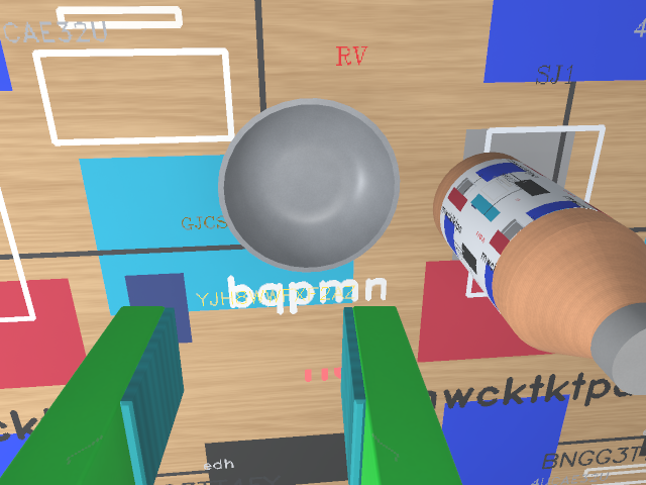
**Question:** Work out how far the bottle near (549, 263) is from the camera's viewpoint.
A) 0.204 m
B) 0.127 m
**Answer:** A

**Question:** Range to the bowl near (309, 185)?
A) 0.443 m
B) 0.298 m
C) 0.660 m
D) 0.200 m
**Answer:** B

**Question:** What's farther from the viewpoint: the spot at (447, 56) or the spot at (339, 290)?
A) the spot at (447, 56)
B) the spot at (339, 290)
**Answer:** B

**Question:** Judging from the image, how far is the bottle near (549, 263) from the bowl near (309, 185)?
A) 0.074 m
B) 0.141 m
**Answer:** B

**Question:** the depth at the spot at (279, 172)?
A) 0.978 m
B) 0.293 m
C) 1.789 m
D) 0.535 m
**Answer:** B

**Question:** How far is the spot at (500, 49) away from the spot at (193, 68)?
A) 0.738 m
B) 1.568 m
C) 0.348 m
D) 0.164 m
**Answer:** D

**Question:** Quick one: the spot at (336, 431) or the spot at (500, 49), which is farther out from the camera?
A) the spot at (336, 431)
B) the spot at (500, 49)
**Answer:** A

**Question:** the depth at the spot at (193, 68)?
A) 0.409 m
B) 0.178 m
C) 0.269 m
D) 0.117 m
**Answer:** C

